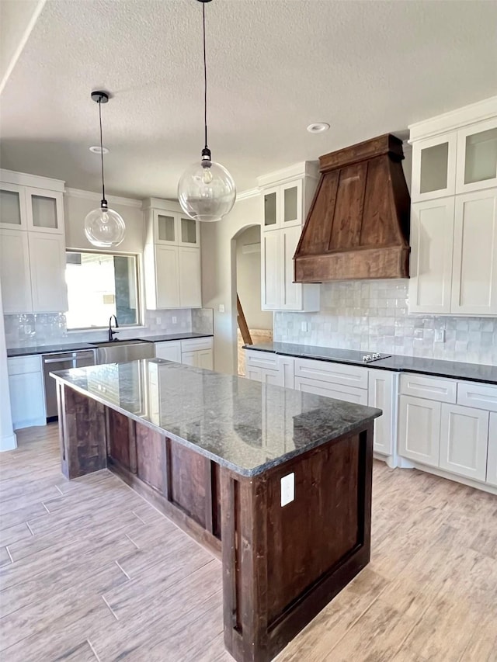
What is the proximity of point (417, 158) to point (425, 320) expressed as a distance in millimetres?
1426

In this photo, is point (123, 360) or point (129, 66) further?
point (123, 360)

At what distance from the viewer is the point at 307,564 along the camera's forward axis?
67.5 inches

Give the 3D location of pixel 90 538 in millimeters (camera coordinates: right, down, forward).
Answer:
(-1000, 1317, 2344)

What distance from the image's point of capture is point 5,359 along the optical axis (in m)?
3.71

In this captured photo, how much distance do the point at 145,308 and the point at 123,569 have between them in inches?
162

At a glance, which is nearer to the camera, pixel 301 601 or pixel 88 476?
pixel 301 601

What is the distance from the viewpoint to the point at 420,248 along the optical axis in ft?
10.3

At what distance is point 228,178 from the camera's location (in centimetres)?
197

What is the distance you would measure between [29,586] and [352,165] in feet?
13.2

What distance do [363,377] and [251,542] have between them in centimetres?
221

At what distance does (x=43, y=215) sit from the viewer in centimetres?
447

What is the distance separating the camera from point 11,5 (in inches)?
83.5

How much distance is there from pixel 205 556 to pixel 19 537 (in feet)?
3.99

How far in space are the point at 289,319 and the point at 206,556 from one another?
3.04 metres

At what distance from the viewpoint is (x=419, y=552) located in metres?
2.19

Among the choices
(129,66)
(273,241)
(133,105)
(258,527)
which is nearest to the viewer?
(258,527)

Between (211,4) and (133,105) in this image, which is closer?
(211,4)

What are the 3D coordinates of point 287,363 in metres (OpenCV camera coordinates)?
(0.43, 0.36, 4.04)

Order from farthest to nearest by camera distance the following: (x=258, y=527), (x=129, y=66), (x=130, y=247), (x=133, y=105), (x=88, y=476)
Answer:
(x=130, y=247)
(x=88, y=476)
(x=133, y=105)
(x=129, y=66)
(x=258, y=527)

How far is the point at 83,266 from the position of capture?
5.23 metres

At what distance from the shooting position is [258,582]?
1460mm

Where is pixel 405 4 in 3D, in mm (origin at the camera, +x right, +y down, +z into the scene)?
(754, -1568, 1776)
